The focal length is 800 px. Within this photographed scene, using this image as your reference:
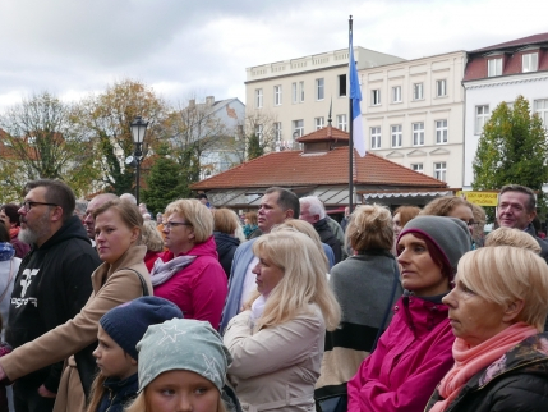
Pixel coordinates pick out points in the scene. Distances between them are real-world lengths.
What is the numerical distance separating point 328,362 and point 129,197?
4.77ft

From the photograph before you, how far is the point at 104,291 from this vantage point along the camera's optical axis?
406 cm

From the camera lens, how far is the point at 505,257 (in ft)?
8.51

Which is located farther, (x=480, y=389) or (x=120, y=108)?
(x=120, y=108)

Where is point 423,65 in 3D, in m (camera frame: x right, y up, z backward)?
(10.69, 10.19, -61.34)

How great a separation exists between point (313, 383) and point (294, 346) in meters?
0.28

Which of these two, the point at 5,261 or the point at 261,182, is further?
the point at 261,182

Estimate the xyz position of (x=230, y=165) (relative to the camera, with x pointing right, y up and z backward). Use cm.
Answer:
(-365, 327, -6554)

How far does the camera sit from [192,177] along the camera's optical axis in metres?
49.8

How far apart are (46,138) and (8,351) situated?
42.6 m

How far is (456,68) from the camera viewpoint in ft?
195

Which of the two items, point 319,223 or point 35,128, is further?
point 35,128

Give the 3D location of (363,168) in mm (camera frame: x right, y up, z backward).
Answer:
(3238, 1384, -30733)

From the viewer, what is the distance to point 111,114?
45443 mm

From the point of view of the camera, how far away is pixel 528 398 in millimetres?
2320

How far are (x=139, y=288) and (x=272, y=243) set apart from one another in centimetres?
84

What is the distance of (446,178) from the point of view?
60.1m

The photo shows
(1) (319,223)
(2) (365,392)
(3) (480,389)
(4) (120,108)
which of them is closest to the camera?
(3) (480,389)

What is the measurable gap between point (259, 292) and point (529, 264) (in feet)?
5.20

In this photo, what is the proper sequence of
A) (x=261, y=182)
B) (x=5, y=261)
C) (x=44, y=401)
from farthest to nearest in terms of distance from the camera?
(x=261, y=182)
(x=5, y=261)
(x=44, y=401)

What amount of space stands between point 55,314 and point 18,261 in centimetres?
185

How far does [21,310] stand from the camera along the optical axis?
450 centimetres

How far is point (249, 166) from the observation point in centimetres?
3453
